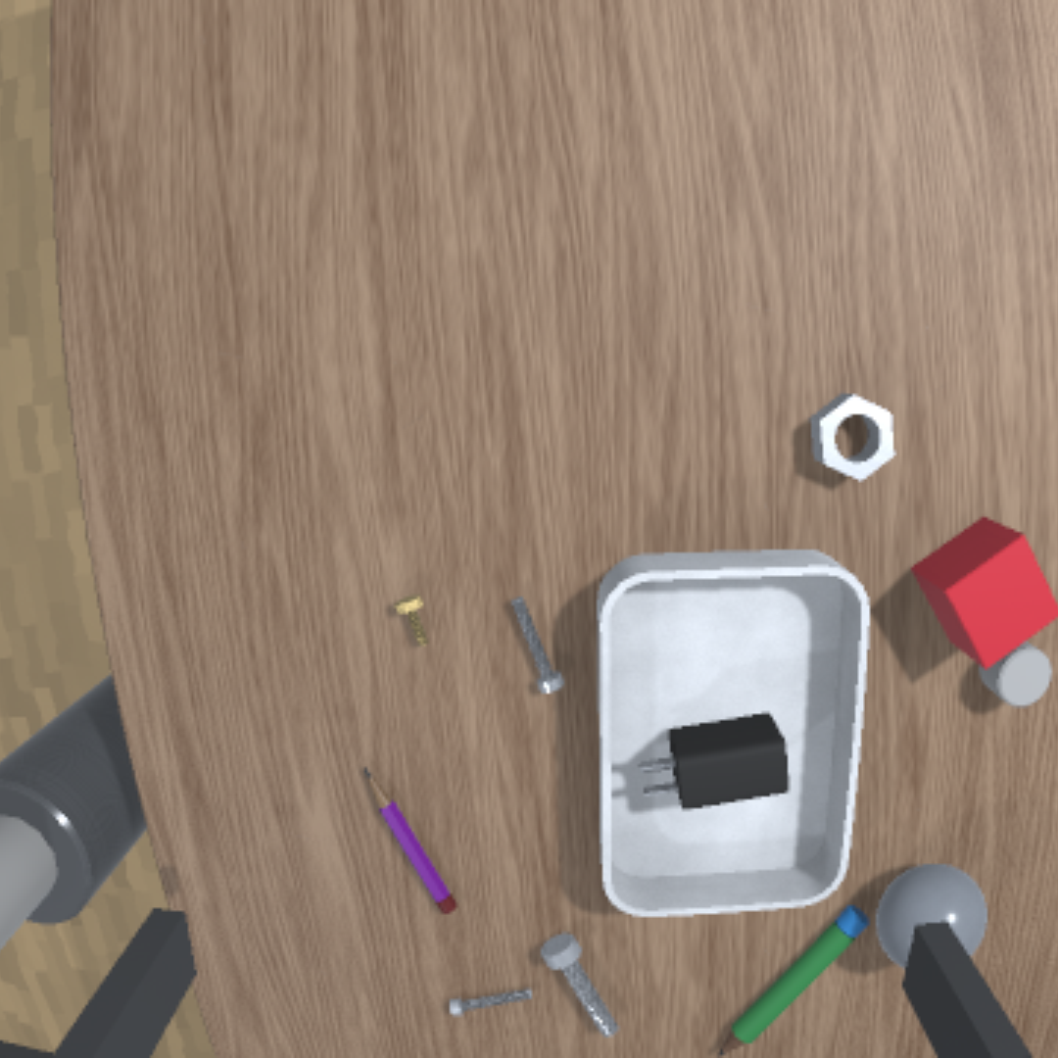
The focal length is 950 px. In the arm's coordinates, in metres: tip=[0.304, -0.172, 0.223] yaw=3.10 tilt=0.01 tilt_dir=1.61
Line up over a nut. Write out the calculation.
Nut: pixel (877, 436)
Where the gripper would land: (556, 517)
Error right in the image ~ 0.136 m
Error up in the image ~ 0.040 m
Image right, in the arm's axes = (cos(yaw), sin(yaw)) = (cos(3.10), sin(3.10)) = (-0.999, 0.042)
Image up, in the arm's axes = (-sin(yaw), cos(yaw)) = (-0.042, -0.999)
Move = error right * image right + error up * image up = 0.136 * (-0.999, 0.042) + 0.040 * (-0.042, -0.999) = (-0.138, -0.034) m
Goal = tip + move = (0.304, -0.172) + (-0.138, -0.034) = (0.166, -0.206) m
Distance to move = sqrt((-0.138)**2 + (-0.034)**2) = 0.142 m
Lined up before moving (within 0.02 m)? 0.142 >= 0.02, so no
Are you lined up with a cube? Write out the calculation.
Cube: pixel (985, 592)
Where the gripper would land: (556, 517)
Error right in the image ~ 0.181 m
Error up in the image ~ -0.020 m
Image right, in the arm's axes = (cos(yaw), sin(yaw)) = (cos(3.10), sin(3.10)) = (-0.999, 0.042)
Image up, in the arm's axes = (-sin(yaw), cos(yaw)) = (-0.042, -0.999)
Move = error right * image right + error up * image up = 0.181 * (-0.999, 0.042) + (-0.020) * (-0.042, -0.999) = (-0.180, 0.028) m
Goal = tip + move = (0.304, -0.172) + (-0.180, 0.028) = (0.124, -0.144) m
Distance to move = sqrt((-0.180)**2 + 0.028**2) = 0.182 m
Lined up (within 0.02 m)? 0.182 >= 0.02, so no
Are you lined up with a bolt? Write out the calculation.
Bolt: pixel (536, 648)
Where the gripper would land: (556, 517)
Error right in the image ~ -0.008 m
Error up in the image ~ -0.057 m
Image right, in the arm's axes = (cos(yaw), sin(yaw)) = (cos(3.10), sin(3.10)) = (-0.999, 0.042)
Image up, in the arm's axes = (-sin(yaw), cos(yaw)) = (-0.042, -0.999)
Move = error right * image right + error up * image up = -0.008 * (-0.999, 0.042) + (-0.057) * (-0.042, -0.999) = (0.010, 0.057) m
Goal = tip + move = (0.304, -0.172) + (0.010, 0.057) = (0.314, -0.115) m
Distance to move = sqrt(0.010**2 + 0.057**2) = 0.058 m
Lined up (within 0.02 m)? 0.058 >= 0.02, so no
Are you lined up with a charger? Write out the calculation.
Charger: pixel (724, 762)
Where the gripper would land: (556, 517)
Error right in the image ~ 0.073 m
Error up in the image ~ -0.097 m
Image right, in the arm's axes = (cos(yaw), sin(yaw)) = (cos(3.10), sin(3.10)) = (-0.999, 0.042)
Image up, in the arm's axes = (-sin(yaw), cos(yaw)) = (-0.042, -0.999)
Move = error right * image right + error up * image up = 0.073 * (-0.999, 0.042) + (-0.097) * (-0.042, -0.999) = (-0.069, 0.100) m
Goal = tip + move = (0.304, -0.172) + (-0.069, 0.100) = (0.235, -0.072) m
Distance to move = sqrt((-0.069)**2 + 0.100**2) = 0.121 m
Lined up (within 0.02 m)? 0.121 >= 0.02, so no
